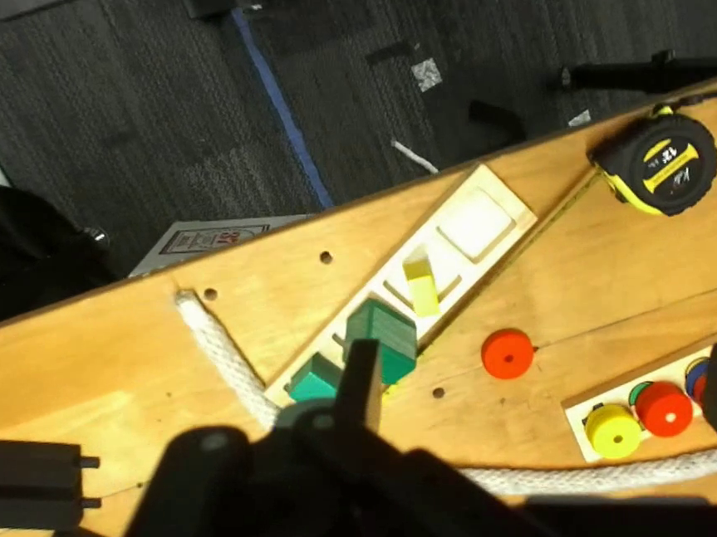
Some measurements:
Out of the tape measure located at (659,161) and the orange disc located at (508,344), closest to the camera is the tape measure.
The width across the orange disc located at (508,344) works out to 3.8 centimetres.
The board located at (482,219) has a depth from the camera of 40.5 centimetres.
